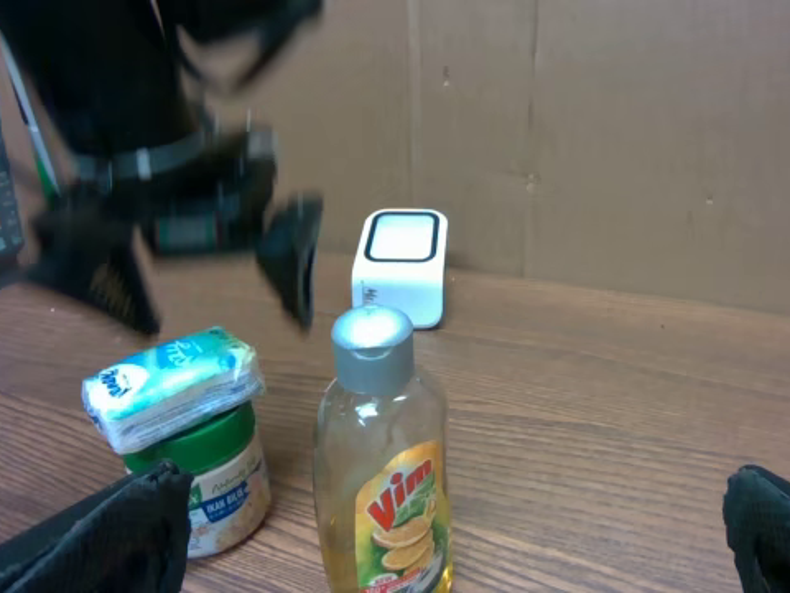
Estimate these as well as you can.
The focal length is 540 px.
Operator: distance from camera to the green wipes packet?
Robot: 0.255 metres
Operator: how far from the jar are the gripper tips right now
Robot: 0.221 metres
Operator: Across and up/down, how far is the bottle near (382, 504) from where the TCP is pointing?
Robot: left: 0.037 metres, then down: 0.100 metres
Operator: The bottle near (382, 504) — how far ahead of the fingertips along the approach axis?
Robot: 0.093 metres
Operator: Estimate the left/right move needed to align the gripper with the green wipes packet.
Robot: left: 0.140 metres
